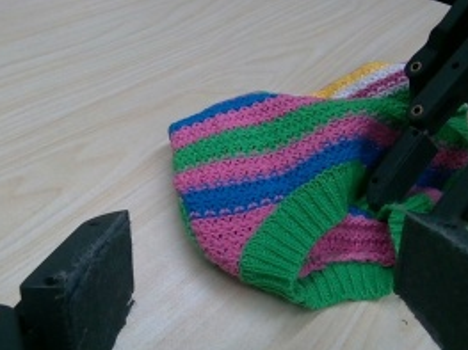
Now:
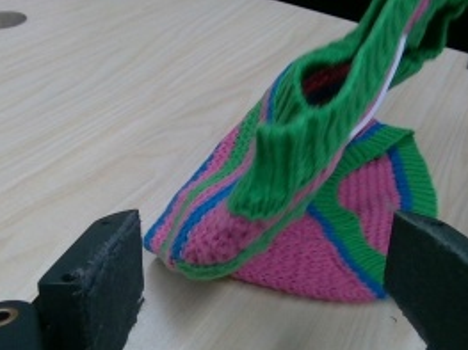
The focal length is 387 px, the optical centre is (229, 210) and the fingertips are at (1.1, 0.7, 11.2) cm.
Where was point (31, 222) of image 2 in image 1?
[105, 134]
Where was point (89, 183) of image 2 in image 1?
[158, 110]
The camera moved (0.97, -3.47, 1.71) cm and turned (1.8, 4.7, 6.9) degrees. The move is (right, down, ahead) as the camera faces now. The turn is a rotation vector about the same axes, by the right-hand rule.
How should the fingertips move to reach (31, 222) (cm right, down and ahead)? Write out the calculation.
Same point in image 1: (105, 134)
Lens distortion: small
Without the rotation = (105, 134) rotated by (-1.8, -4.7, -6.9) degrees = (62, 162)
Shift in y = 162 - 222 = -60 px
Pixels from centre = 162 - 210 = -48 px
Depth = (focal length * move down - pixels from centre * move ahead) / shift = (387 * (-3.47) - (-48) * 1.71) / (-60) = (-1342.89 - (-82.08)) / (-60) = -1260.81 / (-60) = 21.0 cm
Right of the camera: about -10.9 cm
Down from the camera: about 0.7 cm
Offset = (right, down, depth) - fingertips = (-10.9, 0.7, 21.0) - (1.1, 0.7, 11.2) = (-12.0, 0.0, 9.8) cm
Between the fingers? no
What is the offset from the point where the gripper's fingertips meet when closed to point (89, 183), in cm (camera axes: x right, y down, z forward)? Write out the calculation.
Same point in image 1: (158, 110)
Lens distortion: small
Without the rotation = (158, 110) rotated by (-1.8, -4.7, -6.9) degrees = (114, 132)
Shift in y = 132 - 183 = -51 px
Pixels from centre = 132 - 210 = -78 px
Depth = (focal length * move down - pixels from centre * move ahead) / shift = (387 * (-3.47) - (-78) * 1.71) / (-51) = (-1342.89 - (-133.38)) / (-51) = -1209.51 / (-51) = 23.7 cm
Right of the camera = (x - centre x) * depth / focal length = (89 - 229) * 23.7 / 387 = -8.6 cm
Down from the camera = (y - centre y) * depth / focal length = (183 - 210) * 23.7 / 387 = -1.7 cm
Offset = (right, down, depth) - fingertips = (-8.6, -1.7, 23.7) - (1.1, 0.7, 11.2) = (-9.7, -2.4, 12.5) cm
Between the fingers? no
